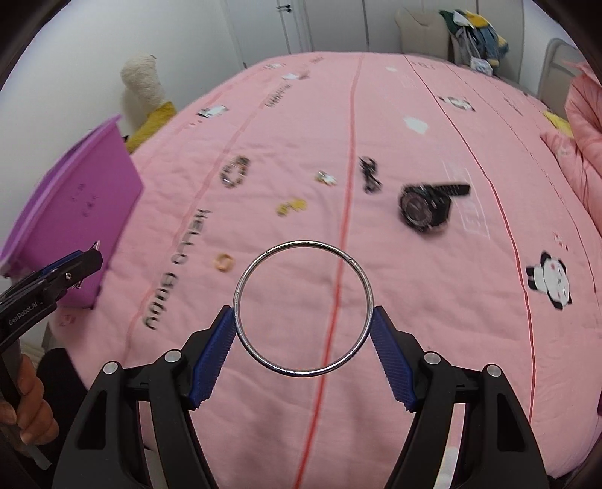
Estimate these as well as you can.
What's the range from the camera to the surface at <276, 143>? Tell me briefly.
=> The depth is 40.6 cm.
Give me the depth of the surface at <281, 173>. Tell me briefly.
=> About 35.1 cm.
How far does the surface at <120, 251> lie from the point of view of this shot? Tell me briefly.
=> It's about 31.6 cm away.
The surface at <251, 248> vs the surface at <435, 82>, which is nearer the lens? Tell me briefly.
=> The surface at <251, 248> is closer.
